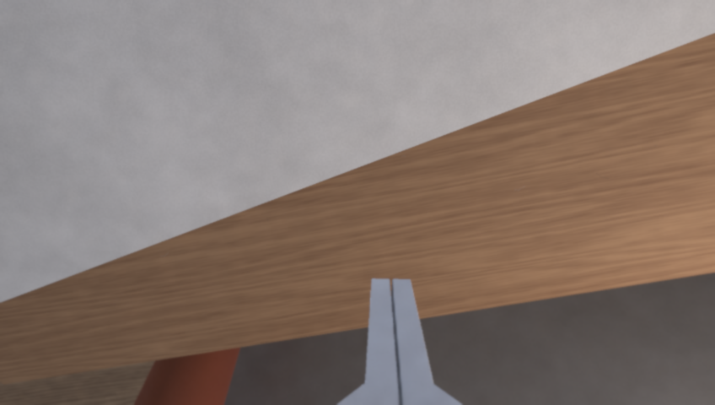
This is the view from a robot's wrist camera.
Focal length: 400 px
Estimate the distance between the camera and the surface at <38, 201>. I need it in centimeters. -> 20.4
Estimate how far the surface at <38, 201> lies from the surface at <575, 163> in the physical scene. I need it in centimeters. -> 26.9
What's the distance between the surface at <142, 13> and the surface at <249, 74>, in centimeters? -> 4.6
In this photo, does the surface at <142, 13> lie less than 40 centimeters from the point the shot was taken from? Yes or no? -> yes
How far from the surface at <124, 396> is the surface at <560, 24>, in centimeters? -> 162.2
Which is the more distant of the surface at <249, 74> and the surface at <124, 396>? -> surface at <124, 396>
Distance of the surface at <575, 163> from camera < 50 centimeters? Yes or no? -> yes
